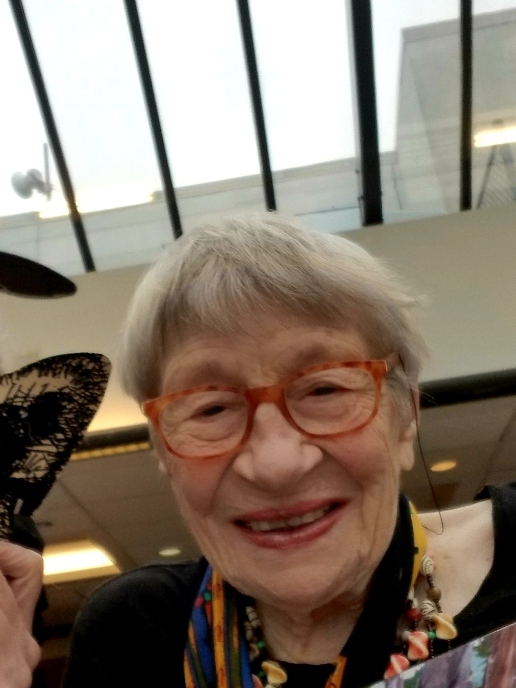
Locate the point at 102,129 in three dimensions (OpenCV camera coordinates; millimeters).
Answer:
(-1038, -1422, 5902)

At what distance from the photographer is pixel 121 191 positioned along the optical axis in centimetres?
617

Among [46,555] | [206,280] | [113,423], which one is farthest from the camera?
[46,555]

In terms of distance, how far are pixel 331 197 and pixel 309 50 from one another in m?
1.06

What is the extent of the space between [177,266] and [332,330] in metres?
0.19

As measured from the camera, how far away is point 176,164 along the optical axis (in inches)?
239

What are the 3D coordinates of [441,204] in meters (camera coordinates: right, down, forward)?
(1.28, -0.98, 6.37)

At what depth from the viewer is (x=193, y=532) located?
3.16 feet

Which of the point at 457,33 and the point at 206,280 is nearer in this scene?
the point at 206,280

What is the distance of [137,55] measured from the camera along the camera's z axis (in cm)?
556

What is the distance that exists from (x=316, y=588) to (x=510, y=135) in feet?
19.0

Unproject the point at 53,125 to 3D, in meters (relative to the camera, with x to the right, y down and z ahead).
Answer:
(-1.34, -1.43, 5.79)

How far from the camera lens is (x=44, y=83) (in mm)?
5653

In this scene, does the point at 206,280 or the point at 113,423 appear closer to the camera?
the point at 206,280

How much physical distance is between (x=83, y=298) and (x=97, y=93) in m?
1.35

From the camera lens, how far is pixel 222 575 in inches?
37.9

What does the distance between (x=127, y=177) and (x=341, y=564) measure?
5483 mm

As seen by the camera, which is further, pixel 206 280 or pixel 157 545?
pixel 157 545

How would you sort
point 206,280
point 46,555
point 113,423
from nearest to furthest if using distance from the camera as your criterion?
point 206,280 < point 113,423 < point 46,555

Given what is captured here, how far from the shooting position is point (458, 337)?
584cm

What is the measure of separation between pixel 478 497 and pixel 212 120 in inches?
203

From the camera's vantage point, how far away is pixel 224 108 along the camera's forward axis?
589 cm

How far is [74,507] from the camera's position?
6.50 metres
